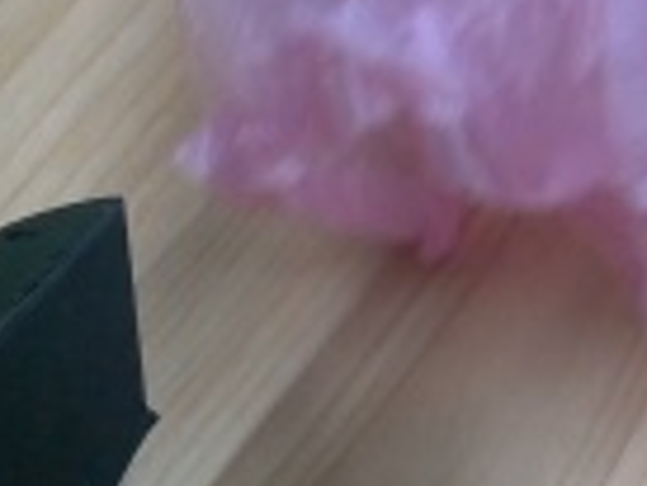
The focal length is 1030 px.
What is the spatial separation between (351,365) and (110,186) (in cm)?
4.0

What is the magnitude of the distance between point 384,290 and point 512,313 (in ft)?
0.05

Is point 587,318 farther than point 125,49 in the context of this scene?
No

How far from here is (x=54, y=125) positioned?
0.14m

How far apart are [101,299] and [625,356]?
63 mm

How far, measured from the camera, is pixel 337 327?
0.12 metres

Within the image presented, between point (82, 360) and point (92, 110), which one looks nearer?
point (82, 360)

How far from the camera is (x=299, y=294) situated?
126 mm

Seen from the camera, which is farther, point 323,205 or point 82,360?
point 323,205

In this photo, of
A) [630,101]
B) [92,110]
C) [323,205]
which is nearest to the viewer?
[630,101]

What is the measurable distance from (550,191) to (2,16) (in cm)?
9.8

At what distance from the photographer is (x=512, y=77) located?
0.08 meters

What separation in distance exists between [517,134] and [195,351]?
56 mm

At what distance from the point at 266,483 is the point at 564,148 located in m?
0.06

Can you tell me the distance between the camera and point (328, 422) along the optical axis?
118 millimetres

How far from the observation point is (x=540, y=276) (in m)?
0.12

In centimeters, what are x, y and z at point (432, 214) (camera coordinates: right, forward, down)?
(1.3, 12.0, -0.3)

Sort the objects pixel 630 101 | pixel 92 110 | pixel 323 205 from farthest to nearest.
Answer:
pixel 92 110
pixel 323 205
pixel 630 101

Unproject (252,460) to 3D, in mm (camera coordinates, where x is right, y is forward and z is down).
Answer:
(-8, 116, 24)

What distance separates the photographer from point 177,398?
0.396ft

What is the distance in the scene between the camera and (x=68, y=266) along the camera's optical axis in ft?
0.27

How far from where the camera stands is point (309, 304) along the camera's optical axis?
125 millimetres

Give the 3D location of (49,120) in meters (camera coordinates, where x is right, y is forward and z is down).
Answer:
(-0.036, 0.142, -0.016)
